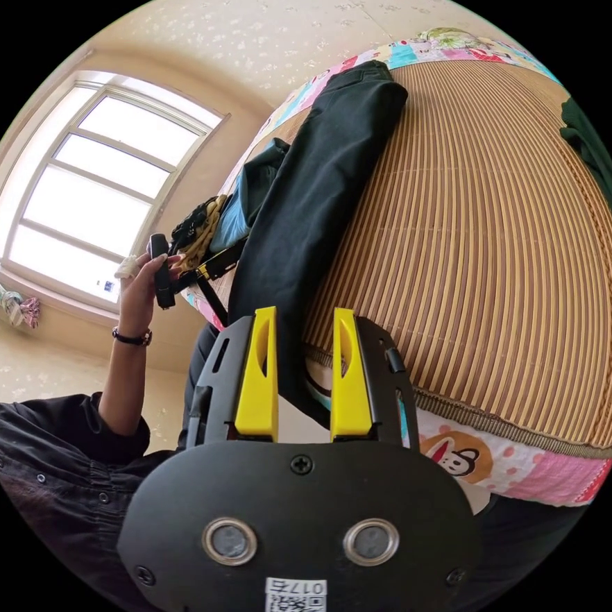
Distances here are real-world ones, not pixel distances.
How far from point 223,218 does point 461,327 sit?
1.941 feet

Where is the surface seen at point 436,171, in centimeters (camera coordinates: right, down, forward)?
(13.8, -14.4, 14.9)

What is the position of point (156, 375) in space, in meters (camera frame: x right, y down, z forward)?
(-1.087, 0.493, 1.094)

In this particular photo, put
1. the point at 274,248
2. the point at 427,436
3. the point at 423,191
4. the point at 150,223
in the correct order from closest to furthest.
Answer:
the point at 427,436
the point at 423,191
the point at 274,248
the point at 150,223

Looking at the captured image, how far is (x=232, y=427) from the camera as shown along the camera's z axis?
0.056 m

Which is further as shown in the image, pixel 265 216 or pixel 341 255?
pixel 265 216

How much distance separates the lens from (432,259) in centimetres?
13.6

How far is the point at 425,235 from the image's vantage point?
0.475 ft

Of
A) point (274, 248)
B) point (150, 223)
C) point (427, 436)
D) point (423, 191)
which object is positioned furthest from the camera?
point (150, 223)

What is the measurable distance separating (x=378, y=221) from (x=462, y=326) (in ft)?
0.416

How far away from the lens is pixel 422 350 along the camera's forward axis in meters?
0.123

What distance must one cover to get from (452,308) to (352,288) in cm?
8.9

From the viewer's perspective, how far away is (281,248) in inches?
8.81

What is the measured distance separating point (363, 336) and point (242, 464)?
76 millimetres

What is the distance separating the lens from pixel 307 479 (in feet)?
0.127

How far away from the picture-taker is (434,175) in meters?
0.150

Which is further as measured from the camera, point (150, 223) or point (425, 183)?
point (150, 223)

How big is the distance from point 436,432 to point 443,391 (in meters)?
0.032

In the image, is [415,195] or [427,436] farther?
[415,195]

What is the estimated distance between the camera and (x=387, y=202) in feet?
0.588

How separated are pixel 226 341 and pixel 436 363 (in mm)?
134

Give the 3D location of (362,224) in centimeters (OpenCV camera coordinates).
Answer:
(6.0, -8.7, 19.1)

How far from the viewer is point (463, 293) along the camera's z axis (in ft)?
0.373
